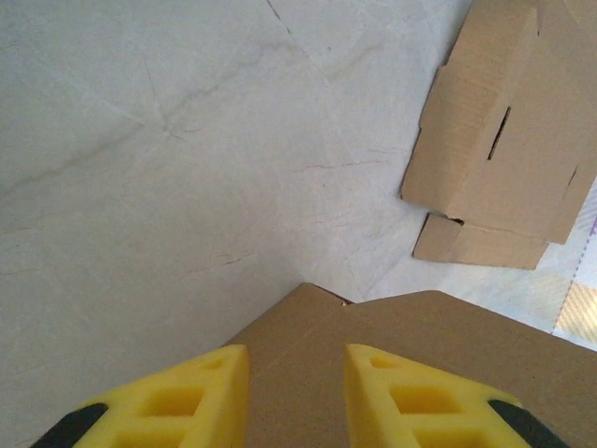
**checking depth order, pixel [145, 399] or pixel [270, 255] nearer the camera?**
pixel [145, 399]

**Give me the depth of pixel [79, 278]. Use centimetres. Leave out the unit.**
14.3

**What's the distance to pixel [442, 273] from the camera position, in centimetres? Leave out the unit.**
31.1

**Pixel [241, 289] and pixel [32, 56]: which of them is farther from the lens?**
pixel [241, 289]

**How far is pixel [272, 243] from where the picture was taken, in centimetres? Leave out the unit.**
19.4

